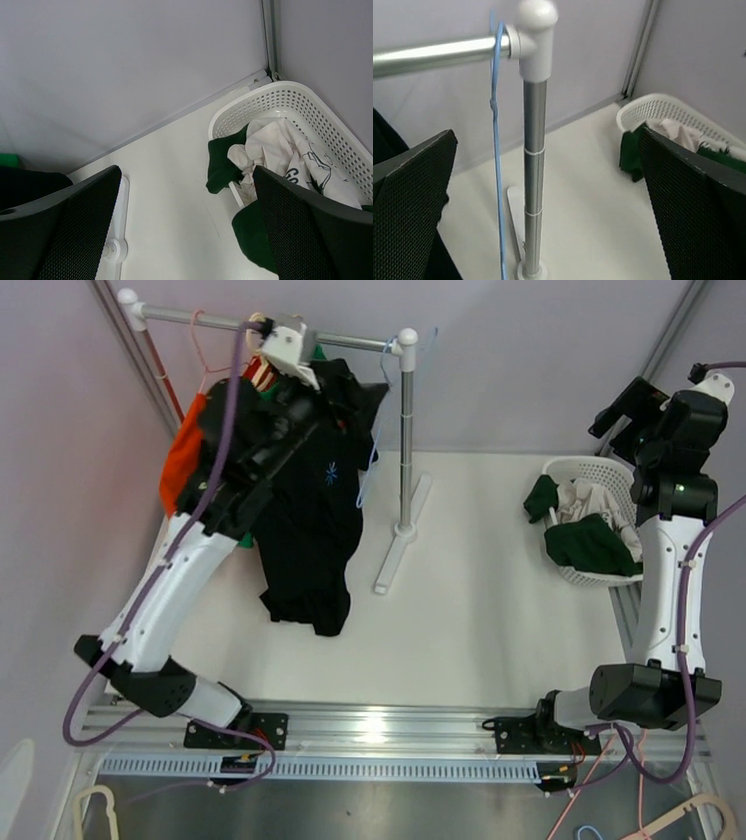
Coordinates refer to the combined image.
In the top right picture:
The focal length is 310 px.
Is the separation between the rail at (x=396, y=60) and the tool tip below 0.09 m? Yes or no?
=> no
